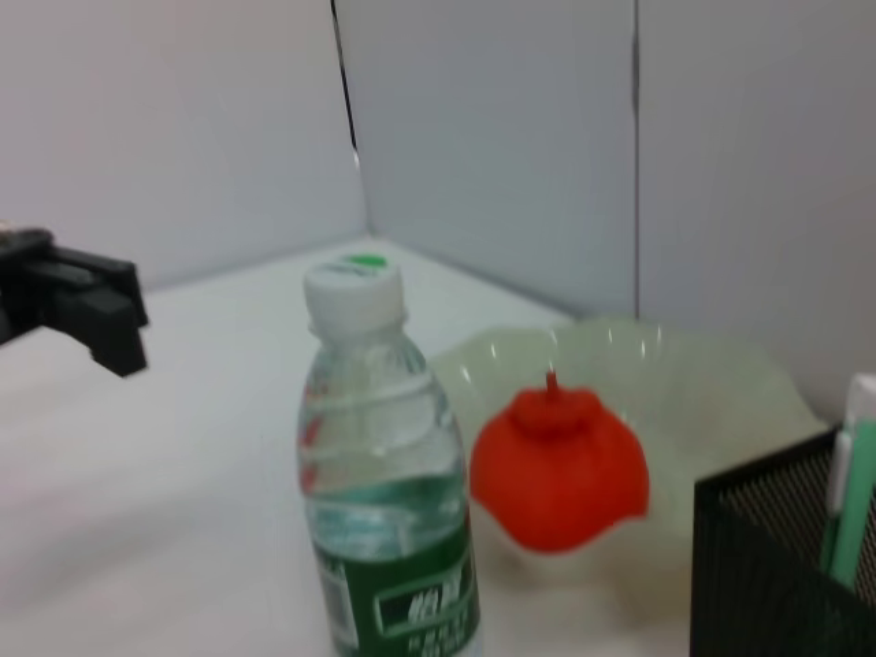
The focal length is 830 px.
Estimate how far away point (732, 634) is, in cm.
26.0
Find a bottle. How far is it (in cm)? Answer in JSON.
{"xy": [390, 508], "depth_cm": 27.8}
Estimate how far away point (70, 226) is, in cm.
76.4
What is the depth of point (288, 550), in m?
0.422
